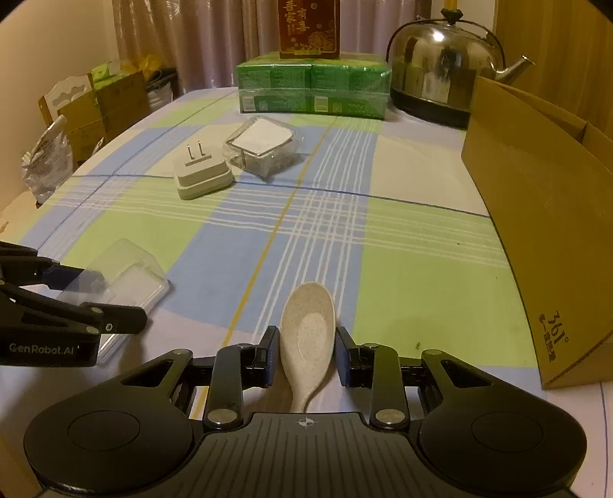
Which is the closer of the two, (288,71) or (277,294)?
(277,294)

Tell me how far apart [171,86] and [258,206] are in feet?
4.871

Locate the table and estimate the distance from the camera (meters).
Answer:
(421, 245), 0.227 meters

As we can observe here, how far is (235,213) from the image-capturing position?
25.9 centimetres

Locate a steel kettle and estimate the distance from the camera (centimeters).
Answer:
(445, 74), 38.7 centimeters

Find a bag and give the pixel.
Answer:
(46, 165)

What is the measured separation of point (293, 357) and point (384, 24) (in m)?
1.478

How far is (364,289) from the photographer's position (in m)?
0.197

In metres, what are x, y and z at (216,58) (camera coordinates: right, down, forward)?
(-0.467, -1.090, 1.163)

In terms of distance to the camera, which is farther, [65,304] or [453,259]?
[453,259]

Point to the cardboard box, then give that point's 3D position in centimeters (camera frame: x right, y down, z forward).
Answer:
(544,237), at (17.5, -2.1, 15.6)

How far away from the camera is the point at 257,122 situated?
315mm

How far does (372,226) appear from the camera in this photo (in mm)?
244

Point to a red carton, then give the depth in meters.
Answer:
[310, 26], 0.365 meters

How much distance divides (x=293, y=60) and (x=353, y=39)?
101.2 cm

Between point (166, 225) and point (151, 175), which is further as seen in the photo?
point (151, 175)

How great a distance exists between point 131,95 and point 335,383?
140.1 centimetres

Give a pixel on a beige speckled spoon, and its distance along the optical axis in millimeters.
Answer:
(308, 330), 144 millimeters

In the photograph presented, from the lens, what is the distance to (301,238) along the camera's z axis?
23.5 cm

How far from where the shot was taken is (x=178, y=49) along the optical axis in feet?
3.722

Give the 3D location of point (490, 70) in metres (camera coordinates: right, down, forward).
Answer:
(0.338, -0.357, 0.348)

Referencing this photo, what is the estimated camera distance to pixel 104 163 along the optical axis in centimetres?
36.8

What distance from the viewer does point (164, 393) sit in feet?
0.204
